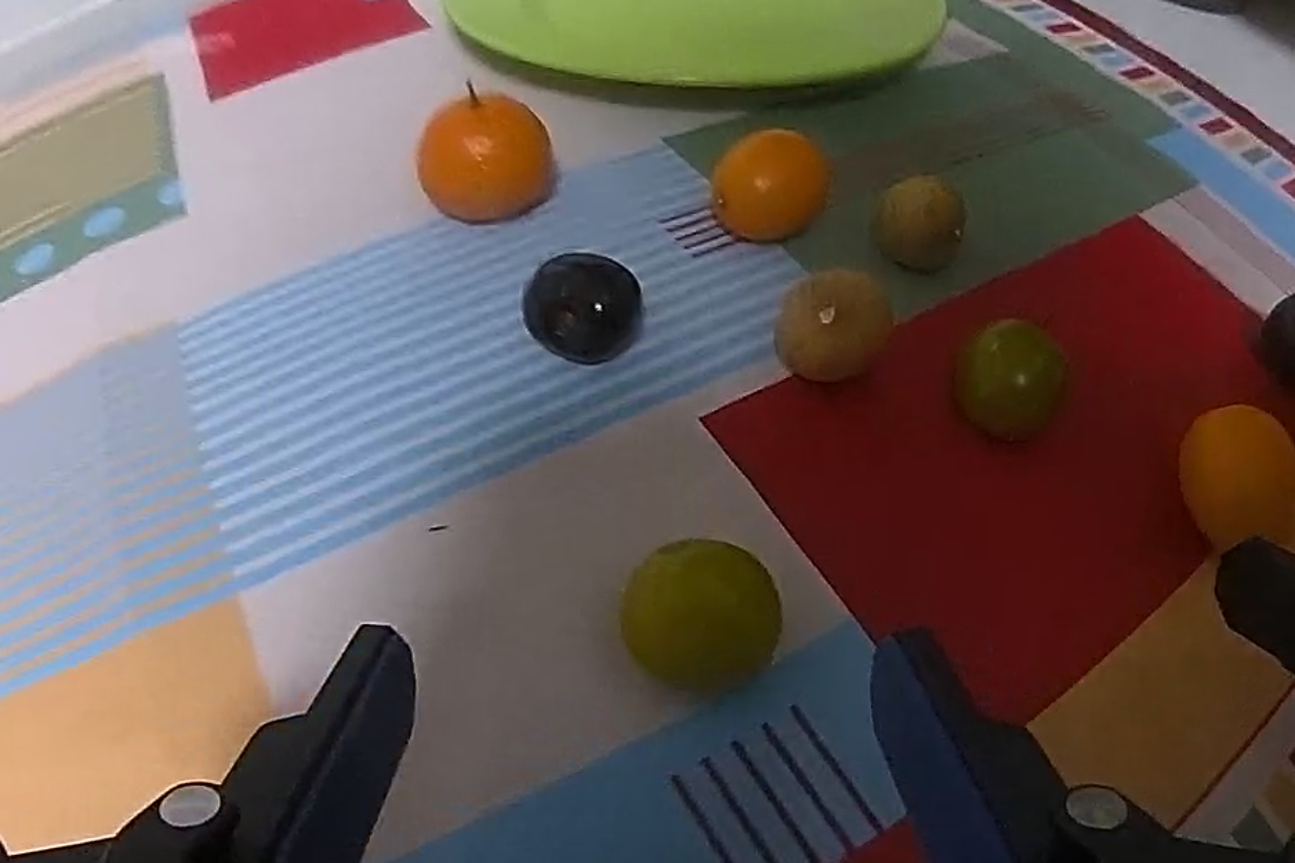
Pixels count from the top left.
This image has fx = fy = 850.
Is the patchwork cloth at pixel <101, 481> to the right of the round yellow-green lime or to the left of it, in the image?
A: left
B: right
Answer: A: left
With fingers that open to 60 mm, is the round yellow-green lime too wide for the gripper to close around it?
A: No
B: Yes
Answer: A: No
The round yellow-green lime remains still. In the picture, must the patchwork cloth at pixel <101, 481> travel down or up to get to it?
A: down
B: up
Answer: A: down
